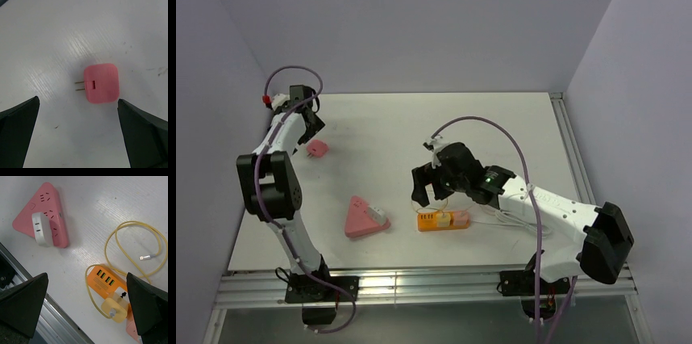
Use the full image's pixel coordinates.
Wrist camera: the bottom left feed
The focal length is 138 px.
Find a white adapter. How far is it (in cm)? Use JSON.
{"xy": [42, 228], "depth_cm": 25.0}
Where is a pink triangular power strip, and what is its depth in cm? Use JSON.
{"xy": [46, 200], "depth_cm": 30.9}
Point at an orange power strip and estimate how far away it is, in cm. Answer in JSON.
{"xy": [104, 281], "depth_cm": 27.5}
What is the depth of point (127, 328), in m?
0.219
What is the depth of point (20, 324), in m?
0.093
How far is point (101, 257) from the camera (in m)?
0.306
